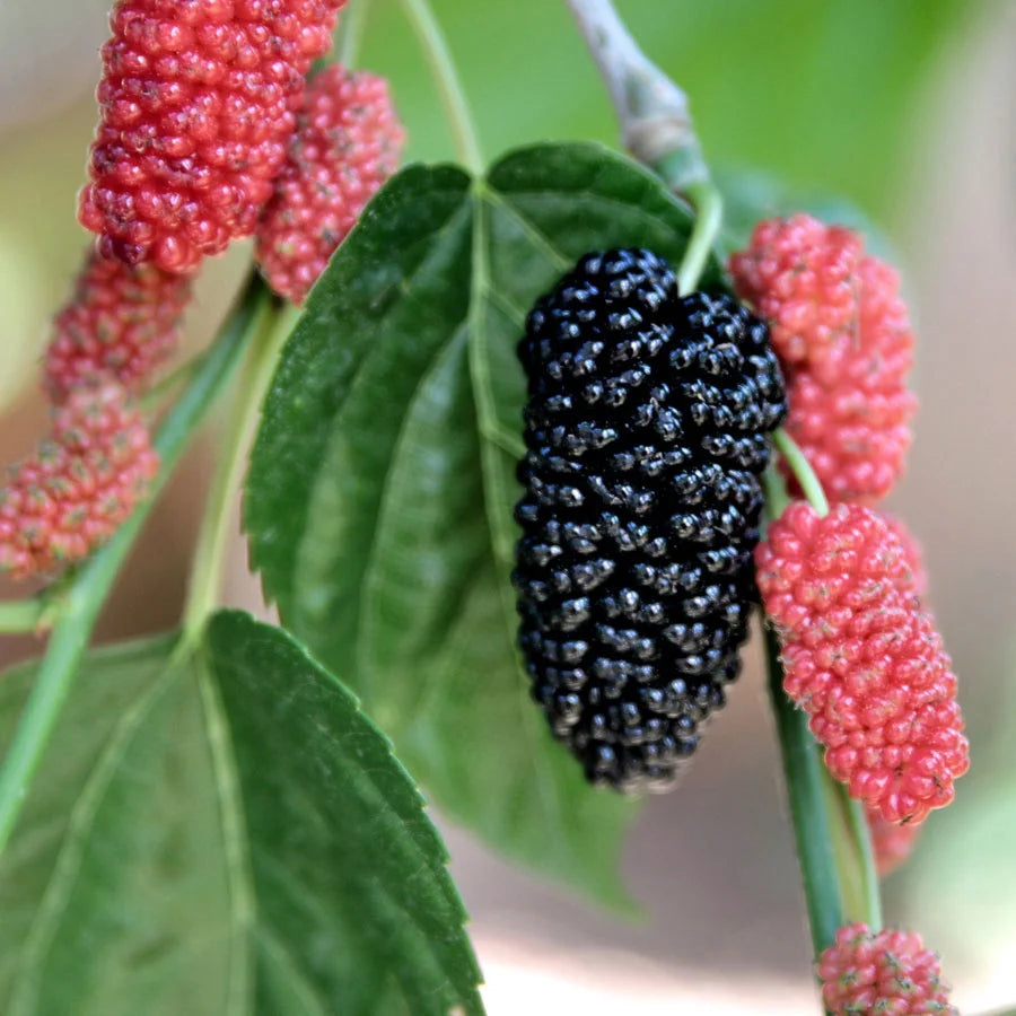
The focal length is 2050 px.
1. In this image, is the ripe black mulberry located at (640, 507) narrower than 30 millimetres? Reply YES or NO.
YES.
2. Identify the one closer to the camera: the unripe red mulberry located at (864, 658) or the large green leaf located at (438, 478).
unripe red mulberry
3. Estimate the actual length of the ripe black mulberry located at (640, 507). Answer in millimetres.
28
4. I'd like the real length of the unripe red mulberry located at (864, 658), please. Answer in millimetres.
17
5. What size is the leaf stem located at (231, 467) along its longest edge? Answer in millimetres.
21
